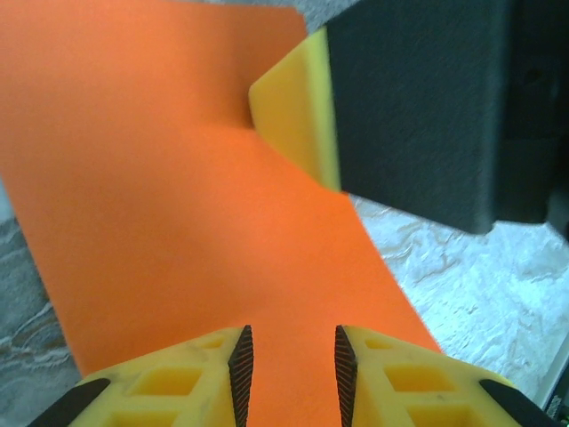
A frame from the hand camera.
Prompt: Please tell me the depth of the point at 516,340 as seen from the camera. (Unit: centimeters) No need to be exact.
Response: 27 cm

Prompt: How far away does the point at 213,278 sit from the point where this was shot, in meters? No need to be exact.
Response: 0.10 m

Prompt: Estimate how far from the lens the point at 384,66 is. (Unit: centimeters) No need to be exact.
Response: 6 cm

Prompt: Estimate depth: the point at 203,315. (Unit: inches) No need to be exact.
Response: 4 in

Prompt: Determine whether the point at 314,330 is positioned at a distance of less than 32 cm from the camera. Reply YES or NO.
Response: YES

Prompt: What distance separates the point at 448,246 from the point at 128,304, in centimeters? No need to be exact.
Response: 17 cm

